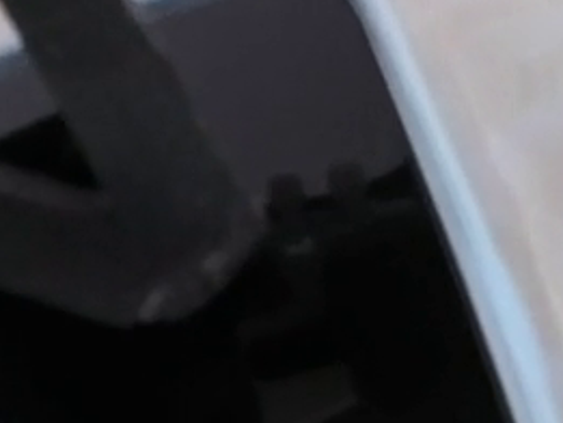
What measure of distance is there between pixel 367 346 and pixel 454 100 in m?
0.03

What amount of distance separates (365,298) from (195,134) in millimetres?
27

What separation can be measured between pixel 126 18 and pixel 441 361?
48 mm

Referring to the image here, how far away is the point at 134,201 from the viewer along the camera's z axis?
108 millimetres

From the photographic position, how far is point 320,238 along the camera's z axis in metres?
0.12

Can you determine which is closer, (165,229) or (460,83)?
(165,229)

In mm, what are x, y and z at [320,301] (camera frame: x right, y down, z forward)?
(4, 10, 121)

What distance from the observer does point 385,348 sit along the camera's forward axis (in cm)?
11.7

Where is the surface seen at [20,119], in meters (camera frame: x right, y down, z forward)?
(-0.034, -0.012, 0.140)

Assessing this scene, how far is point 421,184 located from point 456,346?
19 millimetres

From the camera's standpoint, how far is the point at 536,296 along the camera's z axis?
11.8 cm

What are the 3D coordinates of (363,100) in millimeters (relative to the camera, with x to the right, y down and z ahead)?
(10, -13, 130)

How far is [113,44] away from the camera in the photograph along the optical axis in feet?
0.34

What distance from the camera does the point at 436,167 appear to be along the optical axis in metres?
0.12

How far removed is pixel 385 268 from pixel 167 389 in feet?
0.09

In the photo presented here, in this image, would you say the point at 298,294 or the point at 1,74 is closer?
the point at 298,294

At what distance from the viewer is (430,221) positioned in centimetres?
12.2

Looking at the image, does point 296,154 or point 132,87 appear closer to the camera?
point 132,87

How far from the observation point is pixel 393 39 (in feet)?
0.44

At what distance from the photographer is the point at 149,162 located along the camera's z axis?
0.11m
